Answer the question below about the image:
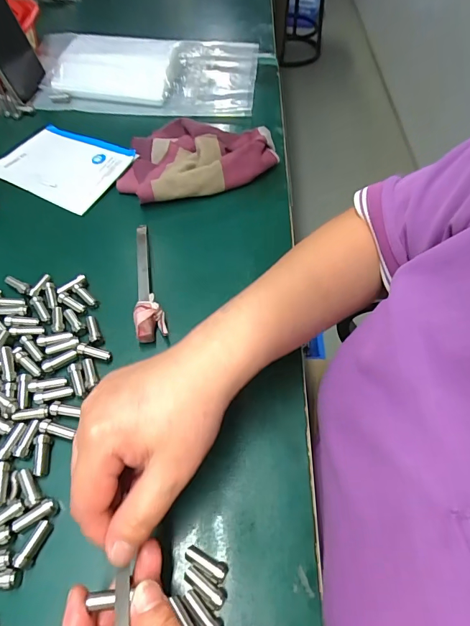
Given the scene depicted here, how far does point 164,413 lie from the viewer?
0.209 m

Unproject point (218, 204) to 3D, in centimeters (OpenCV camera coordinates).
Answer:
(-1.8, -11.6, 42.8)

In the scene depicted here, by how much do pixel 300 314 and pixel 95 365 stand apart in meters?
0.166

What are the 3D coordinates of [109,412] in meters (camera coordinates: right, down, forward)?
(-0.065, 0.052, 0.210)

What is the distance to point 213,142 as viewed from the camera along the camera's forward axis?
0.438m

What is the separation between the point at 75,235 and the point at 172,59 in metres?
0.295

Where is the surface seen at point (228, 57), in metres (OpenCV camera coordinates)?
(-0.009, -0.387, 0.607)

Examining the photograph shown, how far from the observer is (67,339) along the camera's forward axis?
32.9cm

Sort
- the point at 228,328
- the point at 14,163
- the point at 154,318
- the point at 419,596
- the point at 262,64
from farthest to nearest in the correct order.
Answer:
the point at 262,64 > the point at 14,163 > the point at 154,318 > the point at 228,328 > the point at 419,596

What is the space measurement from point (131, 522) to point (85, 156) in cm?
41.1

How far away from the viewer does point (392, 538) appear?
200mm

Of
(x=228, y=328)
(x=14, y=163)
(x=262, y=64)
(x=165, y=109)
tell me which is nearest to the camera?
(x=228, y=328)

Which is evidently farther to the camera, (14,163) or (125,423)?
(14,163)

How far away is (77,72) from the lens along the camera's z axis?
1.800 ft

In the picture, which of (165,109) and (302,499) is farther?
(165,109)

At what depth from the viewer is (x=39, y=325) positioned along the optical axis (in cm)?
33.8

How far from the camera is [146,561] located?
218mm

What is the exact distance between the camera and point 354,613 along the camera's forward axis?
0.207 meters

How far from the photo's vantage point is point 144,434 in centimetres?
20.5

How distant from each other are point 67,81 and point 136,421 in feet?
1.771

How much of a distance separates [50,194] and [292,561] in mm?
423

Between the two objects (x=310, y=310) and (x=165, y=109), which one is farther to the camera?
(x=165, y=109)

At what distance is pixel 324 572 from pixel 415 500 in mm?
86
